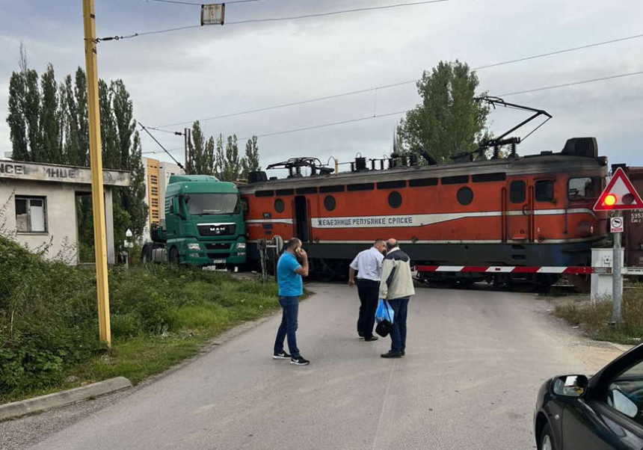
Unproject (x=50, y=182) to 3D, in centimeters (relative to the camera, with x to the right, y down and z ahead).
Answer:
(-1061, -165, 2198)

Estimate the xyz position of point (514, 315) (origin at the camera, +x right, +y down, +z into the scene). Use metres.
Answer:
(4.30, 2.03, 12.55)

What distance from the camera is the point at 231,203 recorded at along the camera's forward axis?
2258cm

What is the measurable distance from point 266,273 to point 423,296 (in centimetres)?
683

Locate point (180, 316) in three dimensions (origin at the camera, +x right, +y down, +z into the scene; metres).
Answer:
(-2.92, 1.90, 11.62)

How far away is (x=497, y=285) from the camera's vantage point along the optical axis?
17.7 m

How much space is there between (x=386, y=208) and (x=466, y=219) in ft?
9.29

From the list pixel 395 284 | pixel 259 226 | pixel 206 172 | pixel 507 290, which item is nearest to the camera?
pixel 395 284

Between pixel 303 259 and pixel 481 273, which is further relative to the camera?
pixel 481 273

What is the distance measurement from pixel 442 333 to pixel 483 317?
91.3 inches

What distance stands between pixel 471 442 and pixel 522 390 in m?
1.87

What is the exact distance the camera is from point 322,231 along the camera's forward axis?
20281mm

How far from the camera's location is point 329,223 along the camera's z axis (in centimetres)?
2006

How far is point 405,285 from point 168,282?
9066 millimetres

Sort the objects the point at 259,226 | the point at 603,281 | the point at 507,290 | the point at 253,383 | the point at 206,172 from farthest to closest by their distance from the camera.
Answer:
the point at 206,172, the point at 259,226, the point at 507,290, the point at 603,281, the point at 253,383

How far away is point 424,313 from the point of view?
42.4 feet

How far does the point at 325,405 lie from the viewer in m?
6.15

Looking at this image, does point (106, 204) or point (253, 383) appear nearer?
point (253, 383)

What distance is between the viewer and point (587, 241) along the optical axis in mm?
15617

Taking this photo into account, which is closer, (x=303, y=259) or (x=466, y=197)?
(x=303, y=259)

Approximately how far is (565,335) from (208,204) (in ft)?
49.7

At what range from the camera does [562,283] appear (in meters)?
17.3

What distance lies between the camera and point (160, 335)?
10.5 m
